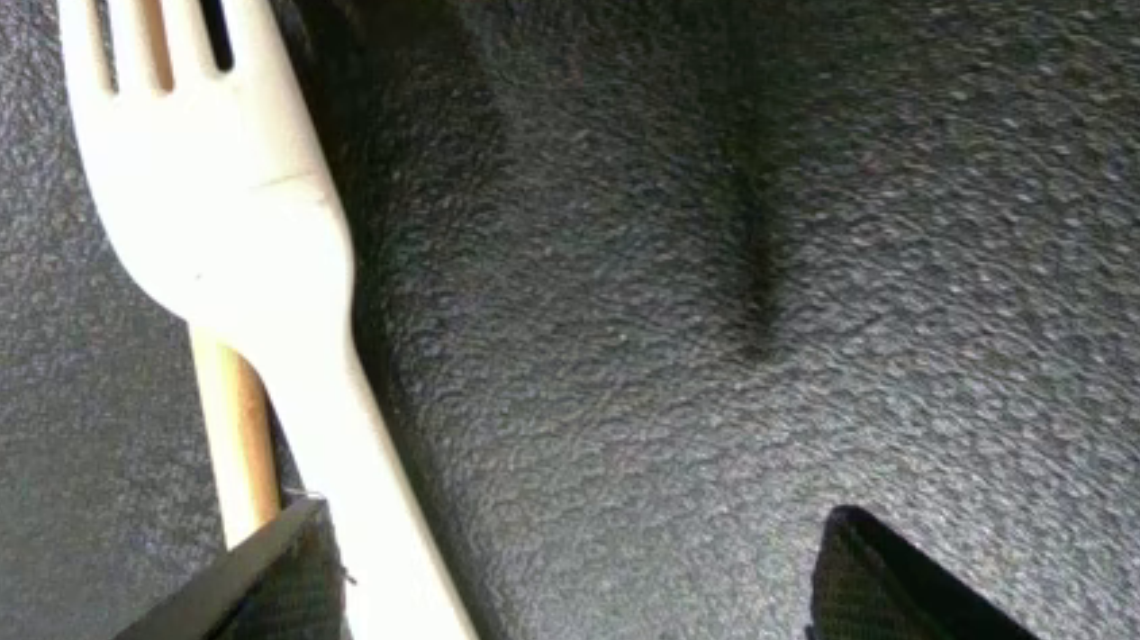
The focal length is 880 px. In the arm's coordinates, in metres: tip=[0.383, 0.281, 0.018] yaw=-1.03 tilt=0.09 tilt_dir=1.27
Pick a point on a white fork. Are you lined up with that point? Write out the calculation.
White fork: pixel (209, 176)
Where the gripper would land: (586, 422)
Gap right in the image: about -0.041 m
Gap up in the image: about 0.037 m
Image right, in the arm's axes = (cos(yaw), sin(yaw)) = (cos(-1.03), sin(-1.03)) = (0.515, -0.857)
Image up, in the arm's axes = (-sin(yaw), cos(yaw)) = (0.857, 0.515)
Move = gap right * image right + gap up * image up = -0.041 * (0.515, -0.857) + 0.037 * (0.857, 0.515) = (0.011, 0.054) m
Target = tip + move = (0.383, 0.281) + (0.011, 0.054) = (0.394, 0.335) m
Distance to move = sqrt(0.011^2 + 0.054^2) = 0.055 m
Lined up (within 0.02 m)? 0.055 >= 0.02, so no
